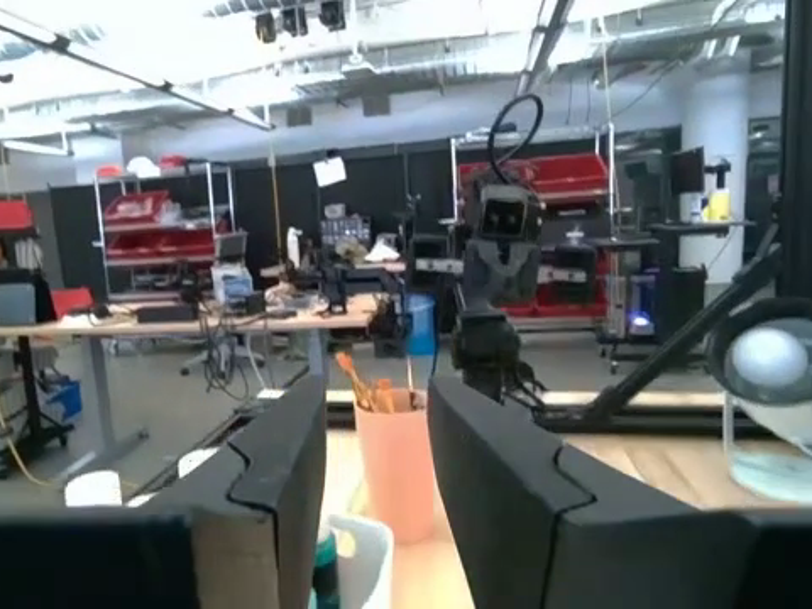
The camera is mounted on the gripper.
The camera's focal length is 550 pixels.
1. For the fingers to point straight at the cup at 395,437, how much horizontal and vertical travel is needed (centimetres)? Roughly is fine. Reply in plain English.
Needs 5 cm right and 22 cm down to point at the cup at 395,437.
